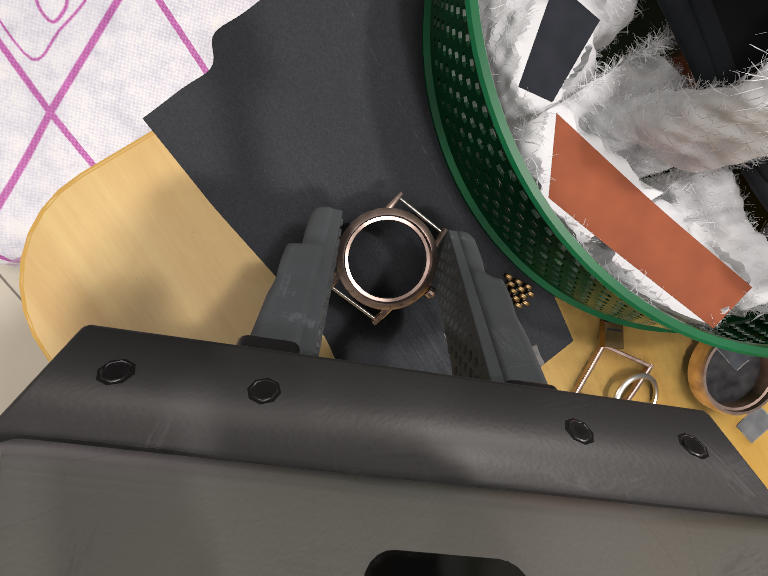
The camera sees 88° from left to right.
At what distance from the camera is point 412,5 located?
16.7 cm

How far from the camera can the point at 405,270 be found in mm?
179

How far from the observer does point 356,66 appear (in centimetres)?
16.8

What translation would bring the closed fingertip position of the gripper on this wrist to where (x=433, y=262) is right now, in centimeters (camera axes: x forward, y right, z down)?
(-0.1, 1.6, 0.8)

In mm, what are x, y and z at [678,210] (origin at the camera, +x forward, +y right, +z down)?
(134, 99, -26)

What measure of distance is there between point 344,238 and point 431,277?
3.6cm

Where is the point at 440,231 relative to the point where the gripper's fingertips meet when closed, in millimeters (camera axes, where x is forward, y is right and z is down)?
(3, 20, -5)

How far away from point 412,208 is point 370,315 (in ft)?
0.146

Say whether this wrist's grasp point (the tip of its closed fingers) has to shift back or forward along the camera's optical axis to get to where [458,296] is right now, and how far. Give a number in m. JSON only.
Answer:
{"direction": "back", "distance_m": 0.030}

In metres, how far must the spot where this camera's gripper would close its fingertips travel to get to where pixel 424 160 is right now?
0.047

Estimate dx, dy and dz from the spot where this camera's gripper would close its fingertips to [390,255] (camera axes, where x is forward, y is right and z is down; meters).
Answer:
(0.025, 0.000, 0.003)

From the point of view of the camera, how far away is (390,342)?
0.181 meters

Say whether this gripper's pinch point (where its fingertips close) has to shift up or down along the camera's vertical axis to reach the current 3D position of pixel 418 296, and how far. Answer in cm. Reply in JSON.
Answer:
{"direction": "down", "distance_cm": 2.1}

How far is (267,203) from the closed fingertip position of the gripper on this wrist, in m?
0.059

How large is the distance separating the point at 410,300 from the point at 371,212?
0.119ft

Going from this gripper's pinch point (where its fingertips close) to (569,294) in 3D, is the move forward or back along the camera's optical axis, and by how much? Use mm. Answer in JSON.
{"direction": "forward", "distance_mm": 23}

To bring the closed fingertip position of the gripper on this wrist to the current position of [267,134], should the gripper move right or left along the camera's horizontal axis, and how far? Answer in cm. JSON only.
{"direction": "left", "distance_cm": 5.2}

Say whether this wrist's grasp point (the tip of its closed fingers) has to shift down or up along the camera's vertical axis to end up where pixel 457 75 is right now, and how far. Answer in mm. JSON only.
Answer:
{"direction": "up", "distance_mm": 57}

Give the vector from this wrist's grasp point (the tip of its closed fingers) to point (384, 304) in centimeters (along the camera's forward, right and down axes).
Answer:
(-0.1, -0.2, 2.4)

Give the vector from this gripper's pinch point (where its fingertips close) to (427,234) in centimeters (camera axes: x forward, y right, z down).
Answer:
(-0.2, 1.4, -0.3)
